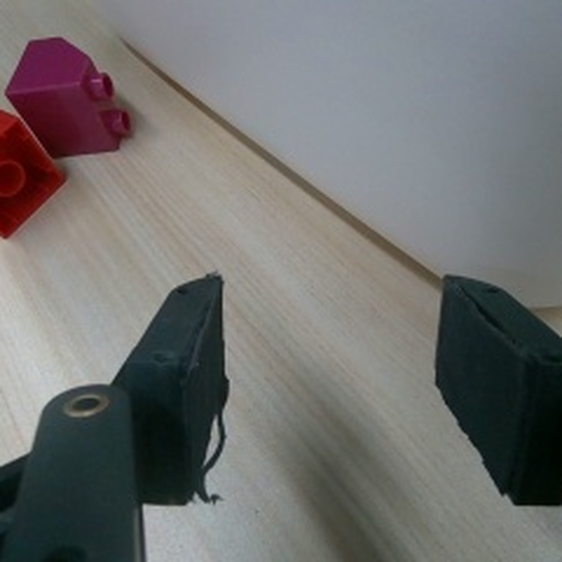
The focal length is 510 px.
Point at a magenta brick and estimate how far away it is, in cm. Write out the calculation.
Position in the image: (59, 90)
Edge pixels: (26, 44), (104, 150)
Size in pixels = √((104 - 26)² + (150 - 44)²) = 132 px
Real size ≈ 4.7 cm
Depth = focal length · real size / size in pixels = 510 · 4.7 / 132 = 18.2 cm
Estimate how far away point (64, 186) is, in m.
0.19
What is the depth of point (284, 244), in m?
0.16
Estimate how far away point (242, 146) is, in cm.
19.1
